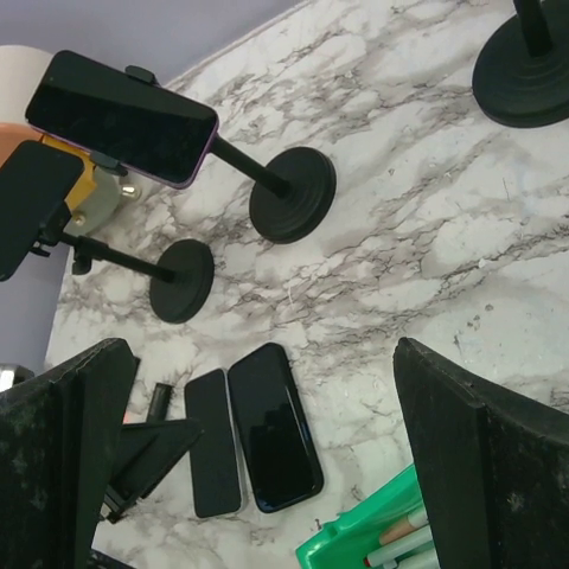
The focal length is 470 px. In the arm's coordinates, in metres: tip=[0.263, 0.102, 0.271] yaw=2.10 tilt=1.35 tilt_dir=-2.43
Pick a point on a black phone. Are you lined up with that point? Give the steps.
Black phone: at (216, 477)
Where the gripper would land if lowered vertically: (495, 424)
Gap right in the picture ≈ -0.276 m
Gap up in the picture ≈ -0.028 m
Picture right, in the arm's axes = (cos(yaw), sin(yaw)) = (cos(2.10), sin(2.10)) = (-0.505, 0.863)
Picture up, in the arm's axes = (-sin(yaw), cos(yaw)) = (-0.863, -0.505)
Move = gap right · picture right + gap up · picture up = -0.276 · (-0.505, 0.863) + (-0.028) · (-0.863, -0.505) = (0.164, -0.224) m
New position = tip + move = (0.263, 0.102) + (0.164, -0.224) = (0.427, -0.122) m
Distance to move = √(0.164² + (-0.224)²) = 0.278 m
Lined up (within 0.02 m)? 0.278 ≥ 0.02, so no
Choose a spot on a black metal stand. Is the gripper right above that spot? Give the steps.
Black metal stand: at (294, 190)
Where the gripper would land if lowered vertically: (495, 424)
Gap right in the picture ≈ -0.154 m
Gap up in the picture ≈ 0.257 m
Picture right, in the arm's axes = (cos(yaw), sin(yaw)) = (cos(2.10), sin(2.10)) = (-0.505, 0.863)
Picture up, in the arm's axes = (-sin(yaw), cos(yaw)) = (-0.863, -0.505)
Move = gap right · picture right + gap up · picture up = -0.154 · (-0.505, 0.863) + 0.257 · (-0.863, -0.505) = (-0.144, -0.263) m
New position = tip + move = (0.263, 0.102) + (-0.144, -0.263) = (0.119, -0.161) m
Distance to move = √((-0.144)² + (-0.263)²) = 0.300 m
Lined up (within 0.02 m)? 0.300 ≥ 0.02, so no
